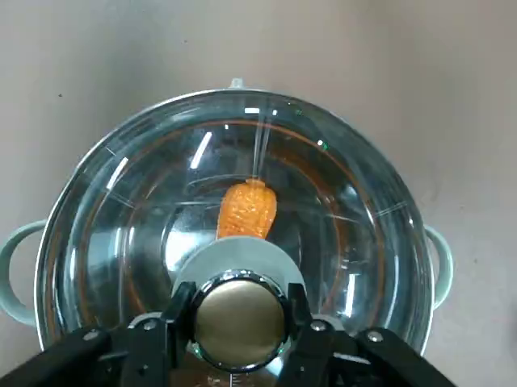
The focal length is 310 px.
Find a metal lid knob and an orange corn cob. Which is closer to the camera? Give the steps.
Metal lid knob: at (240, 322), depth ≈ 13.3 cm
Orange corn cob: at (246, 211), depth ≈ 25.2 cm
Compare the depths: 13.3 < 25.2
Closer to the camera: metal lid knob
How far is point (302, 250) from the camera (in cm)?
28.9
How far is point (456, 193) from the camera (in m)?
0.346
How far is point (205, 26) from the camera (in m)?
0.328
